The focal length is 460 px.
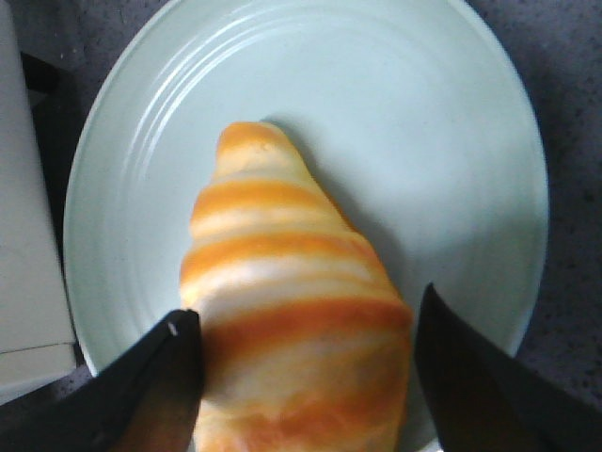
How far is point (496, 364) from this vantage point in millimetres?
83

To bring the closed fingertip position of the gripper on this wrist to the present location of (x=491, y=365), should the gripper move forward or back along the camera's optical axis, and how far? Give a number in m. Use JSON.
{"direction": "back", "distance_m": 0.034}

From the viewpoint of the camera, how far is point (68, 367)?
198 mm

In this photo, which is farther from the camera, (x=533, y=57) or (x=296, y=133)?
(x=296, y=133)

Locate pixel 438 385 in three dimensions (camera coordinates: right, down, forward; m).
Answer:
(0.030, 0.037, 0.101)

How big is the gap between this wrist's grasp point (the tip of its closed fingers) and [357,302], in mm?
16

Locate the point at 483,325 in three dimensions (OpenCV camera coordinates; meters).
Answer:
(0.054, 0.032, 0.137)

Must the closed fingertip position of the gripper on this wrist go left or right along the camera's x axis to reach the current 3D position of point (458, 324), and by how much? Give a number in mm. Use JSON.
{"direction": "right", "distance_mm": 31}

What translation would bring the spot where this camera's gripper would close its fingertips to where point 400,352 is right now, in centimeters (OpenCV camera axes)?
(2.4, 0.4, 0.5)

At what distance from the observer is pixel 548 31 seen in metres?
0.157

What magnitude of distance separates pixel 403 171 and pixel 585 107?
59mm

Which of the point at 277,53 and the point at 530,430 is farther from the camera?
the point at 277,53

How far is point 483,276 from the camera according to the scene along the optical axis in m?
0.142

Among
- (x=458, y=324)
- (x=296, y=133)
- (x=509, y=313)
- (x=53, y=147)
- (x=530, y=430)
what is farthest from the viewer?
(x=53, y=147)

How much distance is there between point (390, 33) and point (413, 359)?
111 millimetres

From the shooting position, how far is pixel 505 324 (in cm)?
12.9

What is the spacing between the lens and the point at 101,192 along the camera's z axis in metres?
0.217

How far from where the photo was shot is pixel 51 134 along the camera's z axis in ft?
0.889

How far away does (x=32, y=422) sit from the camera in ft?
0.229

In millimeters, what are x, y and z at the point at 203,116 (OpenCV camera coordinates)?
(-43, -45, 213)

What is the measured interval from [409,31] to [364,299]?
0.096m

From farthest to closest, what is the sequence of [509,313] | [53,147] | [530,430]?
[53,147] → [509,313] → [530,430]

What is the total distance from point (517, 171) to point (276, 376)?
3.48 inches

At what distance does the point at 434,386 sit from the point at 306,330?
1.24 inches

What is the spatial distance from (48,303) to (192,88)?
0.112 metres

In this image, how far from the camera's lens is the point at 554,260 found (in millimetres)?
147

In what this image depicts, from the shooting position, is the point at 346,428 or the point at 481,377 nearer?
the point at 481,377
